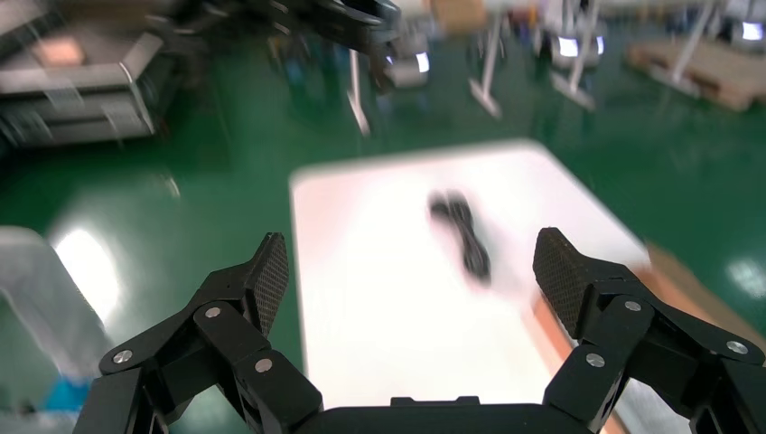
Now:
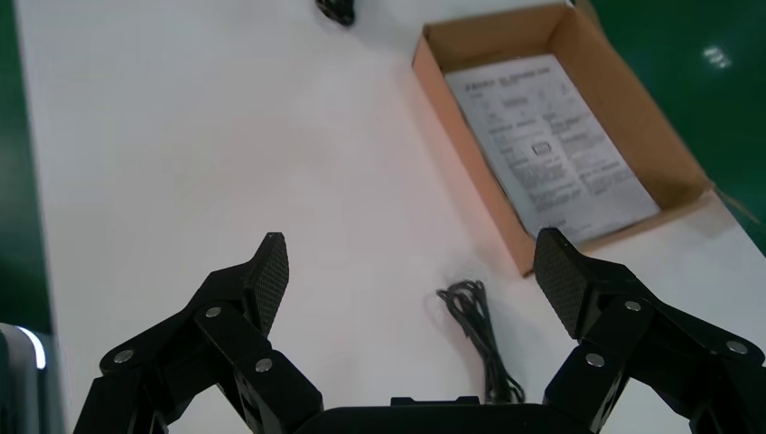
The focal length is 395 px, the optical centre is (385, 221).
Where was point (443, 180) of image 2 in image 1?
[544, 337]
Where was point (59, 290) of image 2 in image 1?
hidden
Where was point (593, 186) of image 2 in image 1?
hidden
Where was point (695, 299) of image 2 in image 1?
out of view
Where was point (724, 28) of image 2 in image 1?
out of view
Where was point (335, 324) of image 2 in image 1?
out of view
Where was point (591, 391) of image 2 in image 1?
on the gripper
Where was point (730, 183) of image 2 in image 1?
out of view
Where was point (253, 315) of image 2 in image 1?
on the gripper
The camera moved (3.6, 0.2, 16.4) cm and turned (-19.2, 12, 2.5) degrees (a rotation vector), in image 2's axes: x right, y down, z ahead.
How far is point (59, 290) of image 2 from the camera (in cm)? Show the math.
Match in image 1: hidden, so can't triangulate
Estimated depth ≈ 26.3 cm
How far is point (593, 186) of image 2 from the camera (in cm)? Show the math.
Match in image 1: hidden, so can't triangulate
Estimated depth ≈ 38.5 cm
